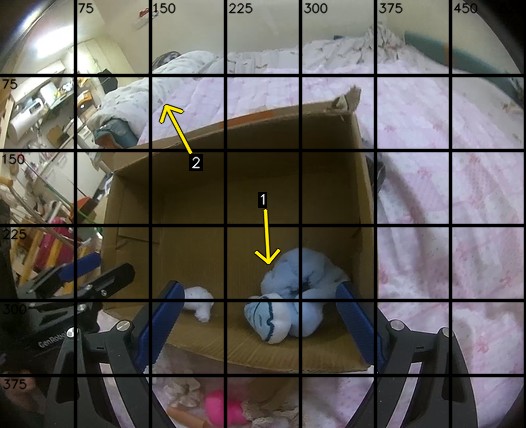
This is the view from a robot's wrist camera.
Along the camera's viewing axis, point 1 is 22.7 cm out.
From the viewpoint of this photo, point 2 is 55.6 cm away.
